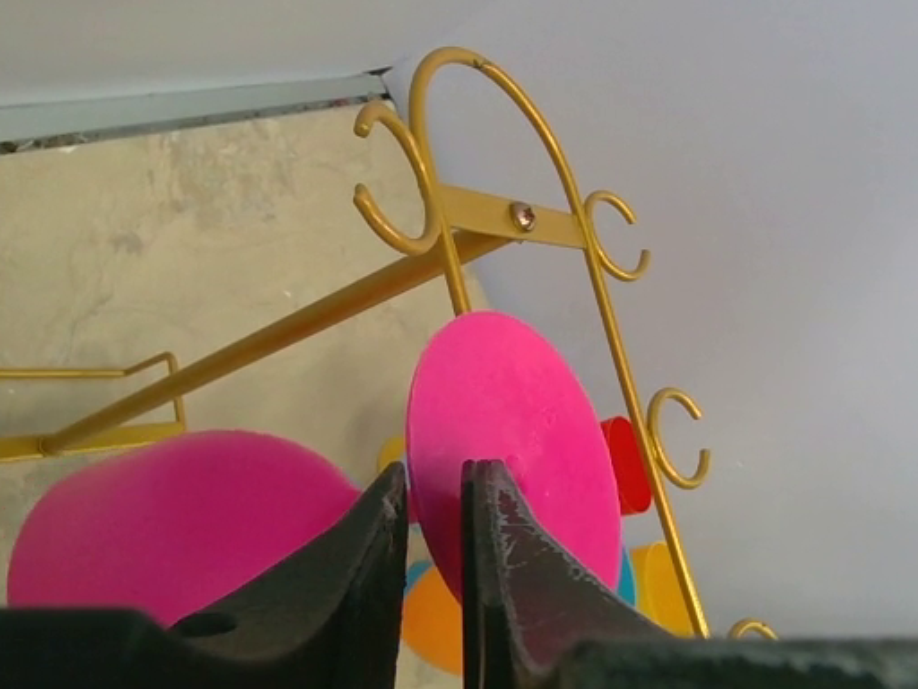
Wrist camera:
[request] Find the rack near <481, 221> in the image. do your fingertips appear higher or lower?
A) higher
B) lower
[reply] B
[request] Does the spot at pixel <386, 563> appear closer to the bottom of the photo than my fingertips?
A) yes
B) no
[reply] A
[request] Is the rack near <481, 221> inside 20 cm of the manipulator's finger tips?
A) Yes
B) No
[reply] A
